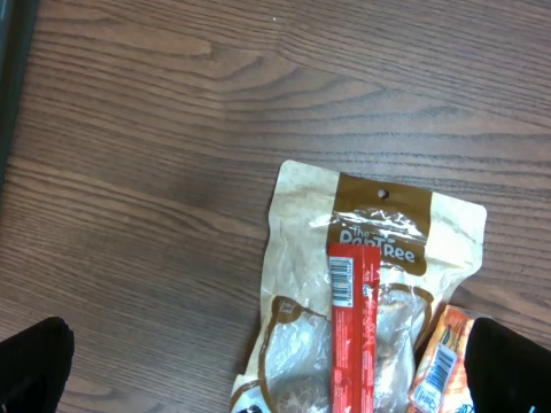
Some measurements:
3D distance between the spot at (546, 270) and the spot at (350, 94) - 195 mm
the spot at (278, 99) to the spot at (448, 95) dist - 124 mm
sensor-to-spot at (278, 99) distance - 278 mm
